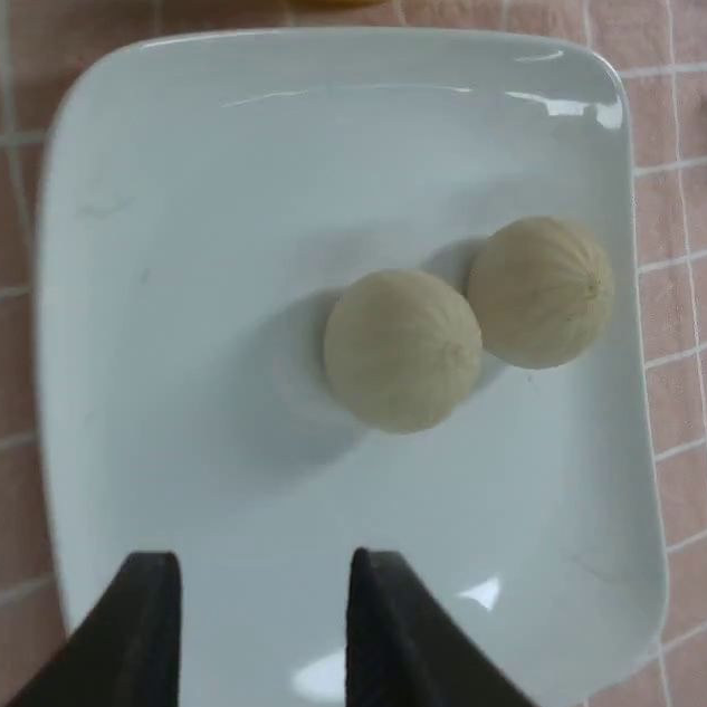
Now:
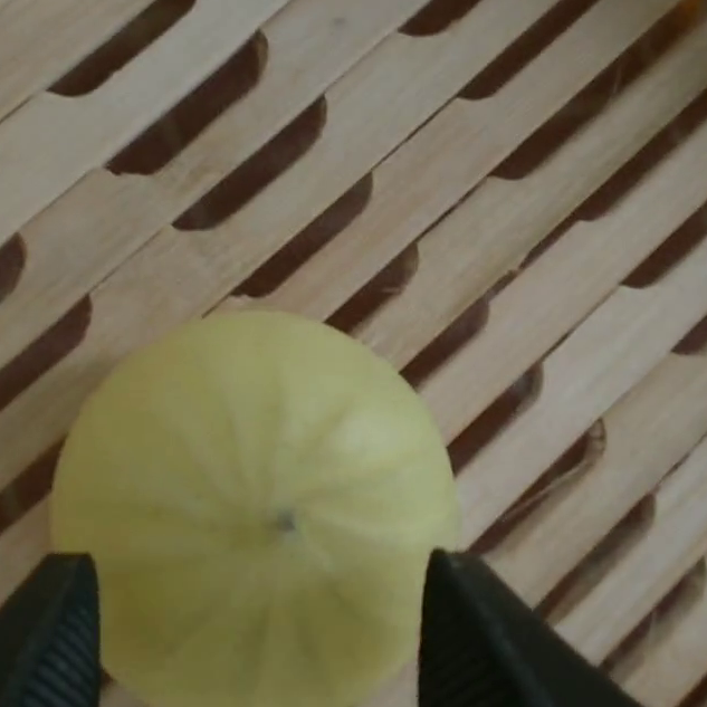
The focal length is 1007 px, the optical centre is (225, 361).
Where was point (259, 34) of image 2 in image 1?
out of view
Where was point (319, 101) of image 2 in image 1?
out of view
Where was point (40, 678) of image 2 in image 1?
on the gripper
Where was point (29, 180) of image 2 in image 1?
out of view
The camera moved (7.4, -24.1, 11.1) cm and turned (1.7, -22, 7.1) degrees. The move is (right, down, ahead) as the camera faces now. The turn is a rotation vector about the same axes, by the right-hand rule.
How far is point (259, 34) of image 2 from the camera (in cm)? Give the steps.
Same point in image 1: out of view, so can't triangulate
Depth ≈ 17.0 cm
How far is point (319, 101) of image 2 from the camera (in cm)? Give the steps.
Same point in image 1: out of view, so can't triangulate
Depth ≈ 17.1 cm
